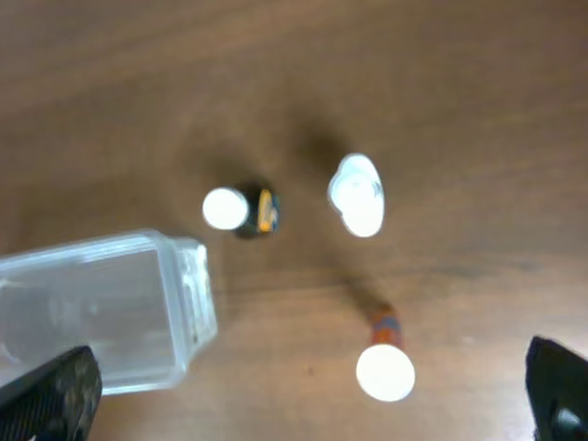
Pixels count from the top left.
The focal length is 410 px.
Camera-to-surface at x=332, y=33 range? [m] That's 0.411 m.
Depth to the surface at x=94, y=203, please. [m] 0.472 m or so.
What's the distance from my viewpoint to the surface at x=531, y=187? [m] I'd say 0.369 m.
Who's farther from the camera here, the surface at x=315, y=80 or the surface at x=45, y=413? It would be the surface at x=315, y=80.
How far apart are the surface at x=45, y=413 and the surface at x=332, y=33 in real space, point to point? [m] I get 0.414 m.
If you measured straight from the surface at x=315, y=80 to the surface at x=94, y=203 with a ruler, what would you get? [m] Estimated: 0.285 m.
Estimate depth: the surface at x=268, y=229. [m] Around 0.389 m.
